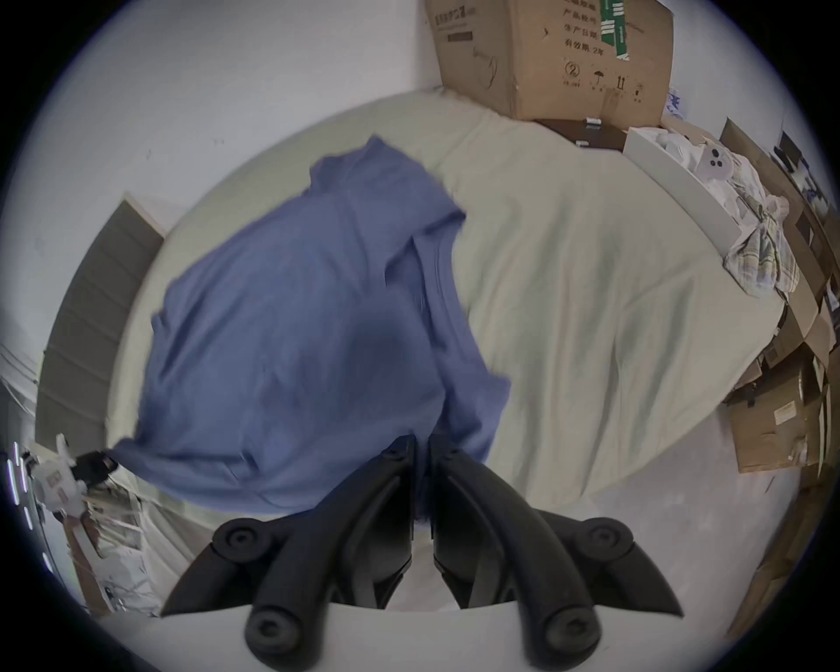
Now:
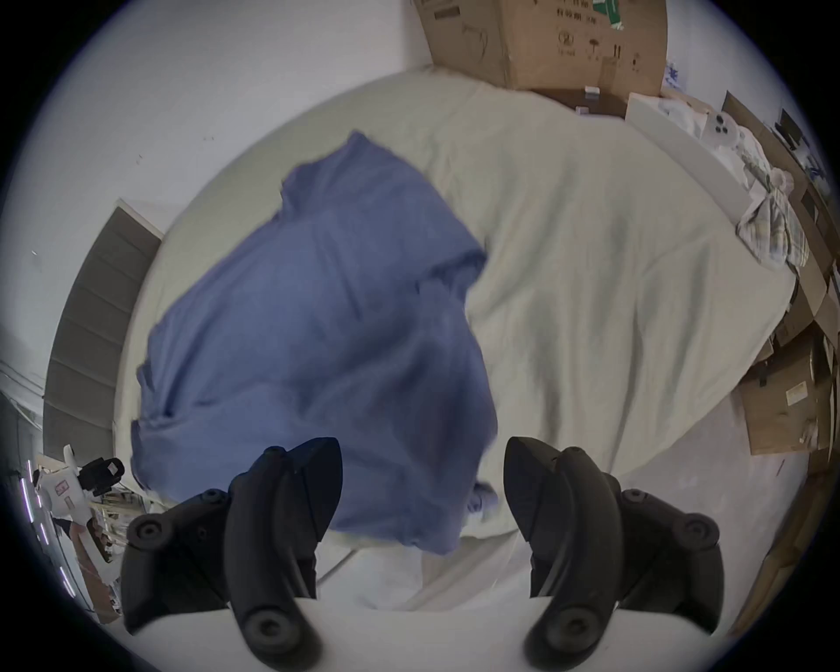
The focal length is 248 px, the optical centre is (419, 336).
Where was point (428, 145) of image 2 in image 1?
[433, 172]
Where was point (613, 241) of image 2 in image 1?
[600, 277]
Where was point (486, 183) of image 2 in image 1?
[485, 217]
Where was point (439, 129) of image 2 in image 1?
[445, 156]
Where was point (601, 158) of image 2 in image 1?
[596, 192]
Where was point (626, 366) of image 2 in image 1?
[603, 393]
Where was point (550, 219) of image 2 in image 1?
[542, 254]
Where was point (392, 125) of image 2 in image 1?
[400, 148]
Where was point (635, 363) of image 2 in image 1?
[611, 391]
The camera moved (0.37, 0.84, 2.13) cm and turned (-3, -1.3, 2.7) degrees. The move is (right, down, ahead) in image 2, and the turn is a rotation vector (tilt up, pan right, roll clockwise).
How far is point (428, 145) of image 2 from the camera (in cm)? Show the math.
Same point in image 1: (433, 172)
Lens distortion: too large to triangulate
Depth by eye: about 27.0 cm
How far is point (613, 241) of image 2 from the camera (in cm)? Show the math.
Same point in image 1: (600, 277)
Lens distortion: too large to triangulate
Depth by eye: about 16.5 cm
